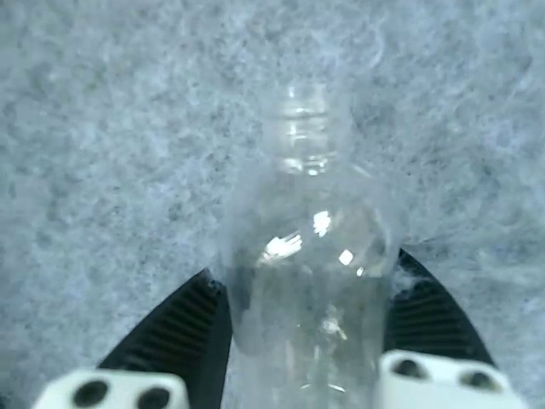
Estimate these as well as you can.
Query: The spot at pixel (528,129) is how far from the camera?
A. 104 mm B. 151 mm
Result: A.
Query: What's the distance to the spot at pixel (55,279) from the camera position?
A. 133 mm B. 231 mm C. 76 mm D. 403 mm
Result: A.
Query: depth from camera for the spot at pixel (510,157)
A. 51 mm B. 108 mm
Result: B.
